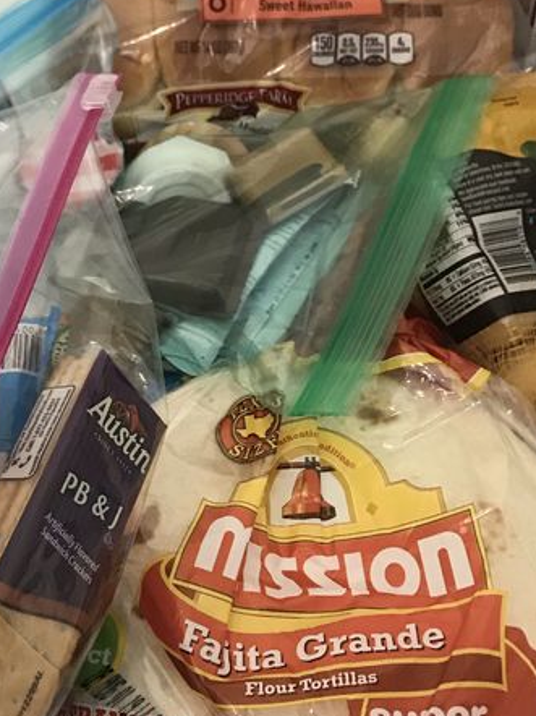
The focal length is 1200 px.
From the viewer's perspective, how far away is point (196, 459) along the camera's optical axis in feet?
1.97

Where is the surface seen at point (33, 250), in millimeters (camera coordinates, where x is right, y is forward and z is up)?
(-94, 476, 43)

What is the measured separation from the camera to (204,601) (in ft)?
1.84

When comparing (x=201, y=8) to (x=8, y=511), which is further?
(x=201, y=8)

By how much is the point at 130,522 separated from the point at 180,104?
0.32 metres

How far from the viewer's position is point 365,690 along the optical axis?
0.54 meters

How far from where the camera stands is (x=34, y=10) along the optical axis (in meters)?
0.77

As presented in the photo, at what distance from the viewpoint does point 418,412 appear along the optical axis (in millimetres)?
618

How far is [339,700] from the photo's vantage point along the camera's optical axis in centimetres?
54

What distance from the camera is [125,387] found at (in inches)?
19.3

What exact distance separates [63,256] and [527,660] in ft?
0.89

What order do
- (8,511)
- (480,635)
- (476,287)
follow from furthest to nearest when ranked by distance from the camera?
1. (476,287)
2. (480,635)
3. (8,511)

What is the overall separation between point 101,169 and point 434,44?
245 mm

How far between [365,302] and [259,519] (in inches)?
5.4

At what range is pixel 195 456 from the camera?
60 cm

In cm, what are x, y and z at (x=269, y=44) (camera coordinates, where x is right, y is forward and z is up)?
(0, 75, 20)

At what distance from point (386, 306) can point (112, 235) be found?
154 millimetres

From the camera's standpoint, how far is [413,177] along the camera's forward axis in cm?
69

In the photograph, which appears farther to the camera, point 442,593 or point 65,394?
point 442,593

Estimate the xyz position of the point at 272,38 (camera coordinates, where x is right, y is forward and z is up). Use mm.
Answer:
(4, 750, 203)

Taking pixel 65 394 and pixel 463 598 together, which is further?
pixel 463 598

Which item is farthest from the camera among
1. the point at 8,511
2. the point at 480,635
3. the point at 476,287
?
the point at 476,287

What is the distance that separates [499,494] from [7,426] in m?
0.24
